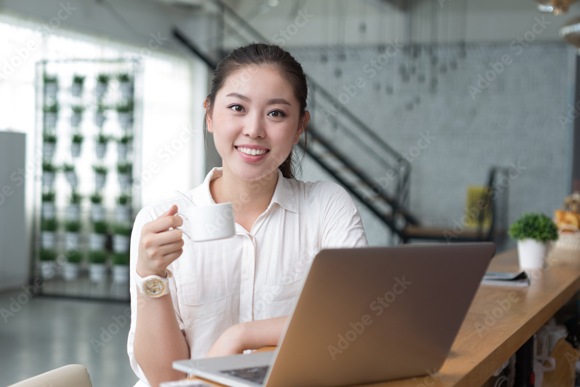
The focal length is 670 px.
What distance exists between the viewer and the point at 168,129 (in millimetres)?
9975

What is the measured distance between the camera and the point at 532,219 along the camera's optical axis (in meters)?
2.72

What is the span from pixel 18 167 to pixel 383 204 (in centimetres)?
486

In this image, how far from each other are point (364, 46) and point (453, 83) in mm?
1445

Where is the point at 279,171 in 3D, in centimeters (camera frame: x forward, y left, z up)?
(166, 3, 5)

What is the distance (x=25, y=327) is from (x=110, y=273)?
7.65ft

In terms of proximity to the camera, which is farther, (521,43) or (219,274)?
(521,43)

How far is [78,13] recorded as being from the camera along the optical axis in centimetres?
843

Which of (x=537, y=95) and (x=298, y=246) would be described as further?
(x=537, y=95)

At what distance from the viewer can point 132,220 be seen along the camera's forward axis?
6738 mm

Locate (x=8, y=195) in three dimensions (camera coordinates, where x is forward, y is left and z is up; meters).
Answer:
(7.42, 3.09, -0.02)

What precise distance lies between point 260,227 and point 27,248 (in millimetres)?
6903

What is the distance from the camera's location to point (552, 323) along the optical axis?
7.92 ft

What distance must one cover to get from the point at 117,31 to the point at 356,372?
28.8ft

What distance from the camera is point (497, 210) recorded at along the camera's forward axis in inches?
361

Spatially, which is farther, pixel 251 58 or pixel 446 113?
pixel 446 113

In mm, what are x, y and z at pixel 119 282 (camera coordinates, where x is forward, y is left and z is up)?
(6679, 1690, -883)

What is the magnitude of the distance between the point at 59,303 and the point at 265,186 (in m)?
5.67

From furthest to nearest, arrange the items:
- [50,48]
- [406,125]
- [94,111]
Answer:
[406,125] → [50,48] → [94,111]

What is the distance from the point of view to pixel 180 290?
1.53 meters

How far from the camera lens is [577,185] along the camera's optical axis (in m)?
4.38

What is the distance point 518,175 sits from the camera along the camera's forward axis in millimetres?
9123

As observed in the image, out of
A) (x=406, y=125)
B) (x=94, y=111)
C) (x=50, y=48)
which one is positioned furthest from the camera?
(x=406, y=125)
